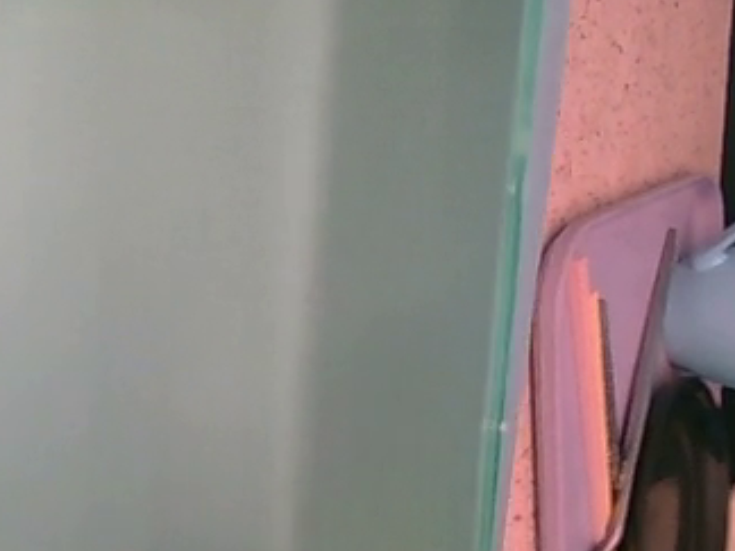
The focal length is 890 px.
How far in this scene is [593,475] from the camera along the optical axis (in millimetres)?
369

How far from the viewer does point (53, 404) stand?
15.6 cm

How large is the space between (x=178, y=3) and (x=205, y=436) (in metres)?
0.068

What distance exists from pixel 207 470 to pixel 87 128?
0.060 meters

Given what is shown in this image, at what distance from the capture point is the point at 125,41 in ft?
0.493

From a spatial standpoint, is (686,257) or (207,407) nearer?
(207,407)

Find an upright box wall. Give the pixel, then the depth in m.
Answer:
(189, 227), 0.144 m

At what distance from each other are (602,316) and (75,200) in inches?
10.03

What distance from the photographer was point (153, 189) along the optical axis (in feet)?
0.483

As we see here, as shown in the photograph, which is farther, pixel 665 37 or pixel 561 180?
pixel 665 37

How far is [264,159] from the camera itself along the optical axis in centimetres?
13.9

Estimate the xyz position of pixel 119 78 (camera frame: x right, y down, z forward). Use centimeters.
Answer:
(-4.0, -3.2, 15.1)

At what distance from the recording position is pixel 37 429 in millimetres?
157

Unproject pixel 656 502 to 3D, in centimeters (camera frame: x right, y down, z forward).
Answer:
(14.0, 11.0, 41.4)

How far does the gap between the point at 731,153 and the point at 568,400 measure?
0.842 feet

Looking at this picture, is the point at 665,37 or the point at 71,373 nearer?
the point at 71,373

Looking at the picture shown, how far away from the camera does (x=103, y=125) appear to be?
0.152 m

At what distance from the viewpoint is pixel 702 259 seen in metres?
0.432
